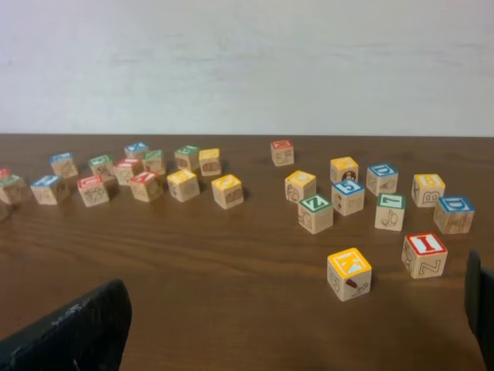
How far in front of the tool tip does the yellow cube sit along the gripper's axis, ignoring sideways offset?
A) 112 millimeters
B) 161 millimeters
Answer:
B
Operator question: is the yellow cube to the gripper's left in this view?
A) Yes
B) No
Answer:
B
